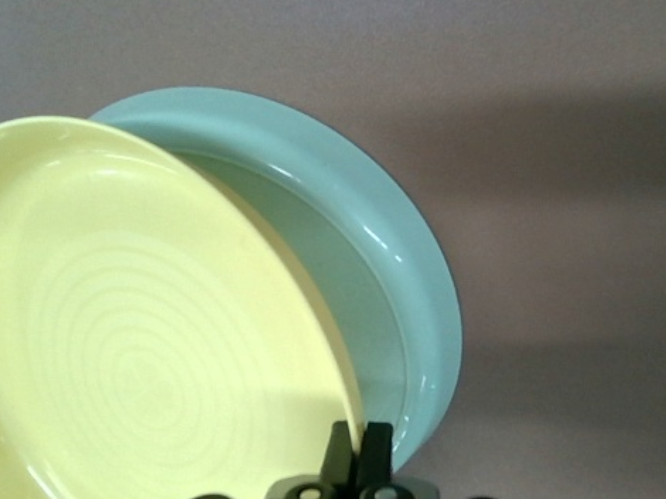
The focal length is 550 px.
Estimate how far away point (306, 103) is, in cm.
18.4
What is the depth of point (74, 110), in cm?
20.3
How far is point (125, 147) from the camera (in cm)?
16.0
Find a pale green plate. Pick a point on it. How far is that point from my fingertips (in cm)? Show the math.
Where the fingertips would meet: pixel (366, 457), depth ≈ 16.4 cm
Pale green plate: pixel (386, 257), depth ≈ 18.0 cm
Forward = object depth − fingertip depth = 18.0 − 16.4 = 1.6 cm
Right of the fingertips ≈ 0.6 cm
Down from the fingertips ≈ -6.0 cm
Total distance = √(forward² + right² + down²) = √(1.6² + 0.6² + (-6.0)²) = 6.2 cm
